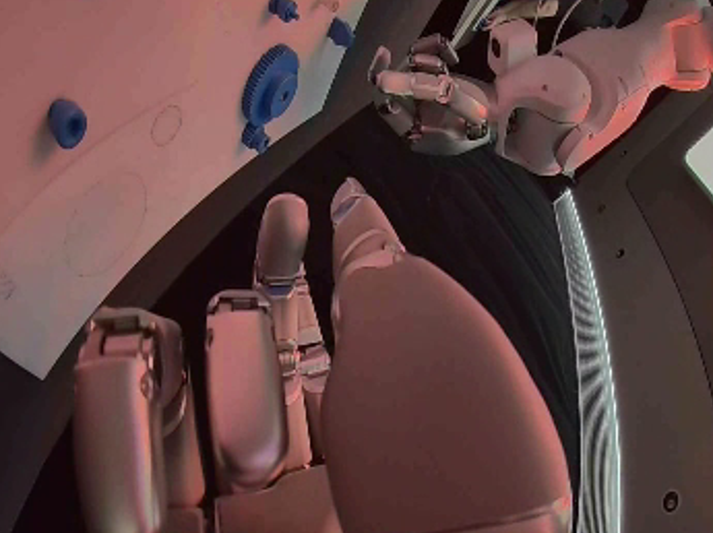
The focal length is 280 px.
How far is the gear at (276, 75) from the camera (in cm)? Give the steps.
Physical size ~ 5.9 cm
Edge pixels: (252, 124), (290, 49)
Size in pixels = sqrt((290 - 252)**2 + (124 - 49)**2) = 84 px
Depth = focal length * physical size / size in pixels = 280 * 5.9 / 84 = 19.7 cm
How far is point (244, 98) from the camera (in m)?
0.188
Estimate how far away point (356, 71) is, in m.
0.384
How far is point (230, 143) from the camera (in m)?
0.216
